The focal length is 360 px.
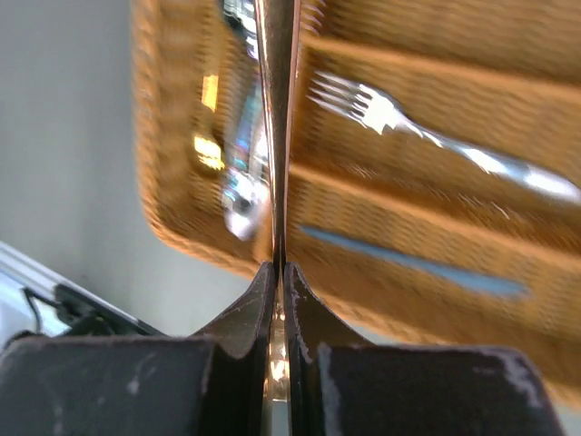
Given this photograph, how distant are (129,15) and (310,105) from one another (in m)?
0.202

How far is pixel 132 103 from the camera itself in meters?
0.366

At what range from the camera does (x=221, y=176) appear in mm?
341

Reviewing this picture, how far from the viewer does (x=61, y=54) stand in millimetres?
380

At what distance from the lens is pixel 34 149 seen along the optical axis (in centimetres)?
45.1

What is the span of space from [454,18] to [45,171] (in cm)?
48.8

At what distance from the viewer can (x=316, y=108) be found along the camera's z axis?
0.930 ft

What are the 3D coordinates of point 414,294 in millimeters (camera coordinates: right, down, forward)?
(106, 63, 304)

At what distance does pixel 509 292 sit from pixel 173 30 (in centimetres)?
33.3

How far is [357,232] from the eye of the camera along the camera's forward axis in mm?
313

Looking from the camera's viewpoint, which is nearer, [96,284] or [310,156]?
[310,156]

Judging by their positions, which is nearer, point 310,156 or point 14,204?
point 310,156

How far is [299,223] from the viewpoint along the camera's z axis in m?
0.331

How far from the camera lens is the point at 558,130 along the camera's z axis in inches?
9.10

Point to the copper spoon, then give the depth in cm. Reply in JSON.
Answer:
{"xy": [277, 109], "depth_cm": 10.5}

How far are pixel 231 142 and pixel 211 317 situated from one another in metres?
0.224

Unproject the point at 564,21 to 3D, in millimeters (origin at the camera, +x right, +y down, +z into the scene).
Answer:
(164, -119, 211)
